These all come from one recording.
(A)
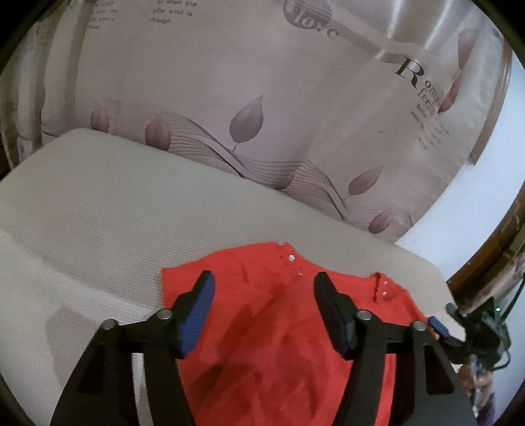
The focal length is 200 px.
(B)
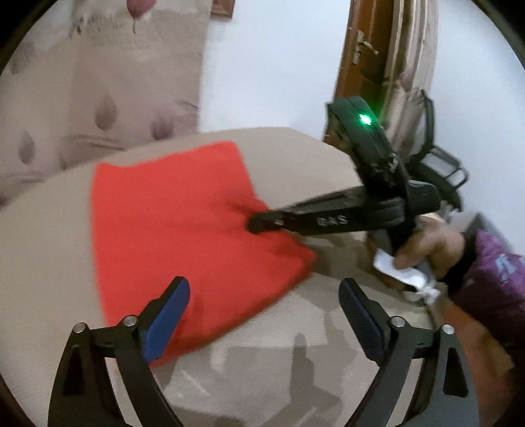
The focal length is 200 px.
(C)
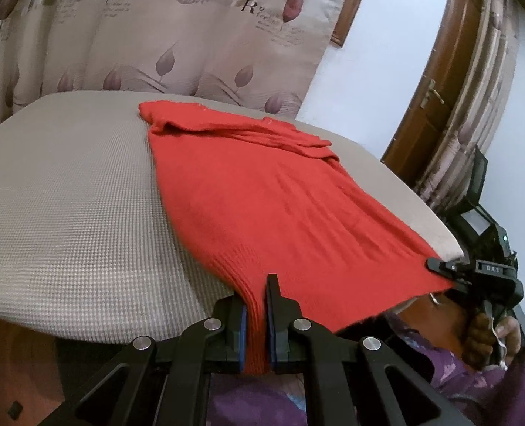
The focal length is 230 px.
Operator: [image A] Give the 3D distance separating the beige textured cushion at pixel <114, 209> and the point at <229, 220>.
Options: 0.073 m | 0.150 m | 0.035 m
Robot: 0.150 m
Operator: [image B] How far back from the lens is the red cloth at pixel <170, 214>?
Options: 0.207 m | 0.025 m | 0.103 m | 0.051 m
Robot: 0.207 m
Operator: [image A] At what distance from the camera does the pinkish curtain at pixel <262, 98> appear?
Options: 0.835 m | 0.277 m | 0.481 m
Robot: 0.277 m
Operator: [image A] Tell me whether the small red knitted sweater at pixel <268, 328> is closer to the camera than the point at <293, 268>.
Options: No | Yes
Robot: Yes
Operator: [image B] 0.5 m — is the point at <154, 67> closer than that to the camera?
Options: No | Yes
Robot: Yes
